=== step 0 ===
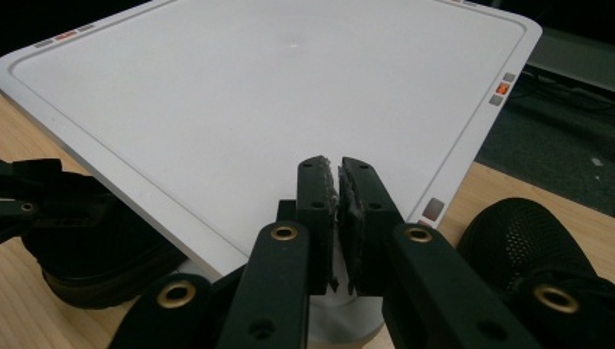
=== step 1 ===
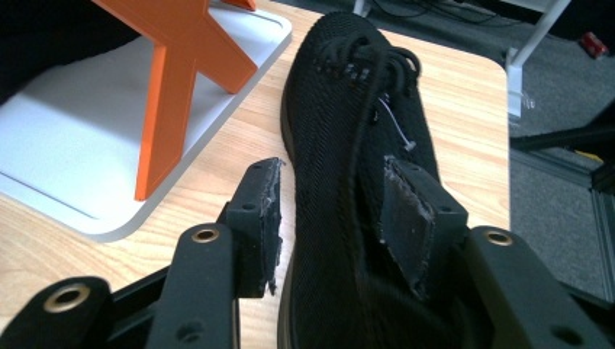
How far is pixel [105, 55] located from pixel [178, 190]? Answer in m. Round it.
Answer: 0.15 m
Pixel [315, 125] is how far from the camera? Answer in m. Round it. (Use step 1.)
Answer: 0.19 m
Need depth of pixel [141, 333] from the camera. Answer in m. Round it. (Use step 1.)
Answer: 0.06 m
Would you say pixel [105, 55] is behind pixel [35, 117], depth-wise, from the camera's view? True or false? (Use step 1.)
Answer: True
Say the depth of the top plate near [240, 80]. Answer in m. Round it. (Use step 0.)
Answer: 0.17 m
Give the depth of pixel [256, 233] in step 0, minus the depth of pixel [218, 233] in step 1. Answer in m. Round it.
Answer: 0.04 m
